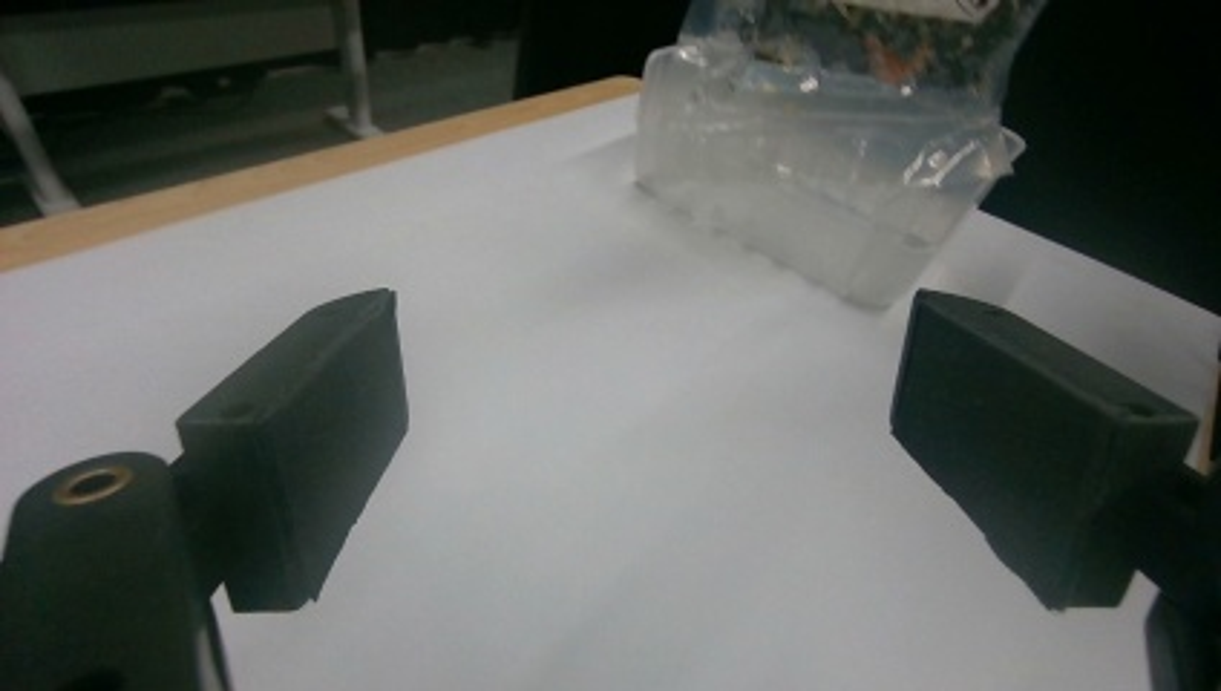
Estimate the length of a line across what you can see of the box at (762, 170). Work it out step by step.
True size ≈ 22.3 cm
Edges: (639, 145), (968, 214)
Size in the image = sqrt((968 - 639)^2 + (214 - 145)^2) = 336 px
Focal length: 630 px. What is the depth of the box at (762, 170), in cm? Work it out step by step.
Distance from the camera = focal length * true size / size in the image = 630 * 22.3 / 336 = 41.8 cm
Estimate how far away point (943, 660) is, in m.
0.237
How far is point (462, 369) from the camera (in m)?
0.313
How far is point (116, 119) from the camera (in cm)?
170.0
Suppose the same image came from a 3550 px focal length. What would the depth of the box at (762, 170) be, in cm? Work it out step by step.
Distance from the camera = focal length * true size / size in the image = 3550 * 22.3 / 336 = 235.6 cm
